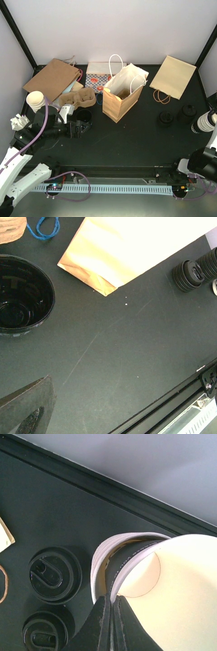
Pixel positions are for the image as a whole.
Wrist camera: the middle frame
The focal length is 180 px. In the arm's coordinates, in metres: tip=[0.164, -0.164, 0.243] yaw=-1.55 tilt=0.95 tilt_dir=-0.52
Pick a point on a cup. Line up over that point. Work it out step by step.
Cup: pixel (16, 296)
Spot straight below the gripper: (50, 385)
Error right in the picture ≈ -0.071 m
Error up in the picture ≈ 0.128 m
Picture right, in the arm's axes = (cos(yaw), sin(yaw)) = (cos(-1.55), sin(-1.55)) = (0.021, -1.000)
Picture up, in the arm's axes = (-sin(yaw), cos(yaw)) = (1.000, 0.021)
Move = error right · picture right + error up · picture up = -0.071 · (0.021, -1.000) + 0.128 · (1.000, 0.021) = (0.127, 0.074) m
Target = tip + move = (0.164, -0.164) + (0.127, 0.074) = (0.291, -0.090) m
Distance to move = √(0.127² + 0.074²) = 0.147 m
Lined up before moving (within 0.02 m)? 0.147 ≥ 0.02, so no
